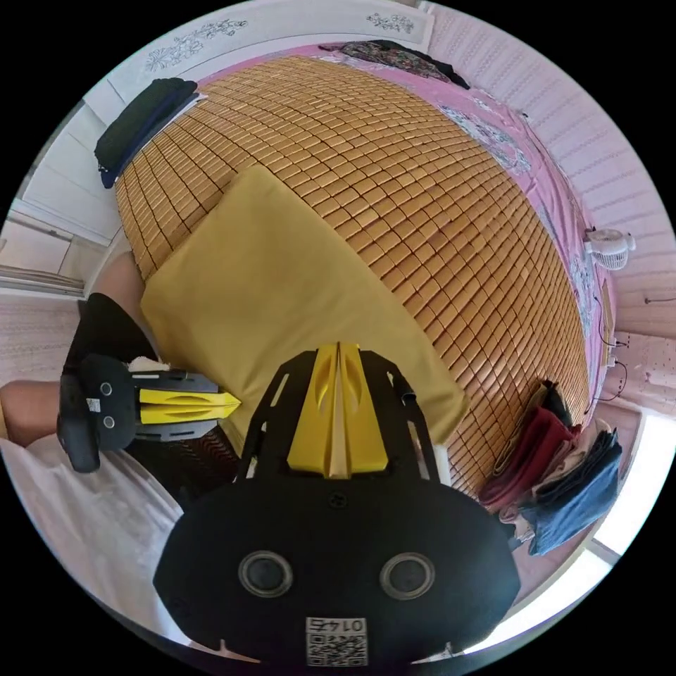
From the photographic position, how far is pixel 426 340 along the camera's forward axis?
0.282 m

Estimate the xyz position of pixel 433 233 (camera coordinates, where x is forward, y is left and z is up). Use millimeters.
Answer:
(312, -178, 208)

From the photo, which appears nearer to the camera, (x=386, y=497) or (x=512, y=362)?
(x=386, y=497)

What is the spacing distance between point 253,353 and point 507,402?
20.68 inches

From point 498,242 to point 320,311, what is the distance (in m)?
0.433

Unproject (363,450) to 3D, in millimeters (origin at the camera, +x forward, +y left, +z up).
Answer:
(62, -9, -37)

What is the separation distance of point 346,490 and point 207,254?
1.094ft

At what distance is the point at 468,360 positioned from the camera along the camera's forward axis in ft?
1.056

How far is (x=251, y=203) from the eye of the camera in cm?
25.2

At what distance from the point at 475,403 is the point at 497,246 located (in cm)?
34.7

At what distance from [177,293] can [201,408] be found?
0.179 m

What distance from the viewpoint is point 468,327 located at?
32.1 centimetres

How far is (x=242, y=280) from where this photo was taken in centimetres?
25.6

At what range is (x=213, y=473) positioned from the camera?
398mm

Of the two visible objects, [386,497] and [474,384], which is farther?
[474,384]

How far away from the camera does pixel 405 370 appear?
0.278m

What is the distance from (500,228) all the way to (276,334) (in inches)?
21.30

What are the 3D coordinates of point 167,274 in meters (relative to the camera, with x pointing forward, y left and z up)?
(0.232, 0.271, 0.110)

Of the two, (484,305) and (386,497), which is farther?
(484,305)

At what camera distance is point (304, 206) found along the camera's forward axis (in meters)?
0.260

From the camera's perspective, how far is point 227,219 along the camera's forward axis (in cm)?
24.5
